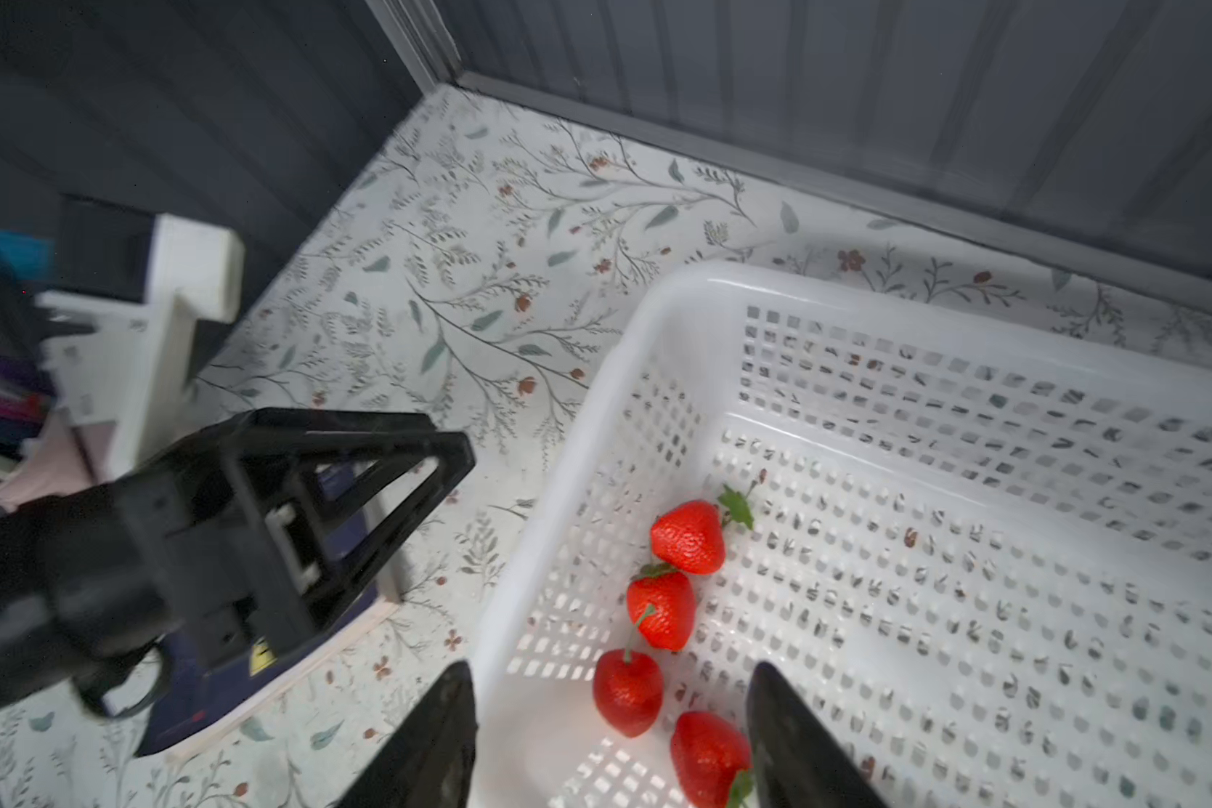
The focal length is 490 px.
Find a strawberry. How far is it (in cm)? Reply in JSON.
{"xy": [659, 590], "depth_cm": 27.0}
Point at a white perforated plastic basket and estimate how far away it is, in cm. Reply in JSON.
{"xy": [1027, 572], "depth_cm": 25.7}
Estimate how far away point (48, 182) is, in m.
0.38
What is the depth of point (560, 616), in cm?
23.7
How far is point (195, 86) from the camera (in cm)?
42.7
